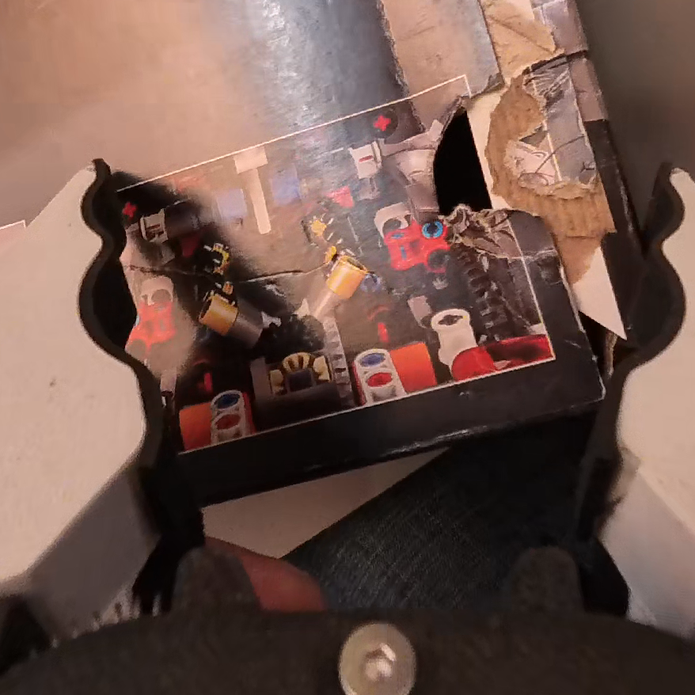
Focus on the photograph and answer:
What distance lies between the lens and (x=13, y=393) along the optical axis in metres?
0.082

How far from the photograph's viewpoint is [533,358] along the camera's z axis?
0.400ft

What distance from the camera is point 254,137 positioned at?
0.133 meters

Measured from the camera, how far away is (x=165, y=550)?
3.76 inches

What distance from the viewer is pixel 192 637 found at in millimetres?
57

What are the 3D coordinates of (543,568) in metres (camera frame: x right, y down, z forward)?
(0.018, 0.019, 0.063)

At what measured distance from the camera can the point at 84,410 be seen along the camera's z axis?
0.079 m

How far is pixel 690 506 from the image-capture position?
67 mm

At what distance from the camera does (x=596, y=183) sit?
0.115 meters

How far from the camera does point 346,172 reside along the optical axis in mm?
129
